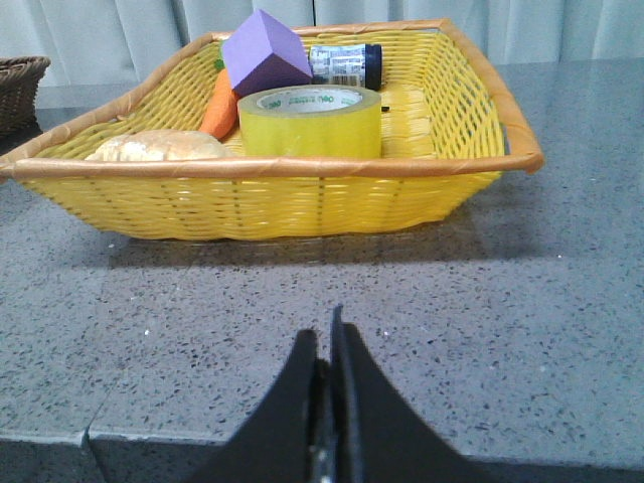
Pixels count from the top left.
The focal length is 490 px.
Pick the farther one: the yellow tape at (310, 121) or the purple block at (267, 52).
purple block
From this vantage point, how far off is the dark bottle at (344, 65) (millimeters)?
533
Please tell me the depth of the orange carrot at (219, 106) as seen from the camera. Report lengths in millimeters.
470
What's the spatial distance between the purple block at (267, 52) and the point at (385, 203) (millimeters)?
247
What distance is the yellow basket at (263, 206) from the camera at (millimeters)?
282
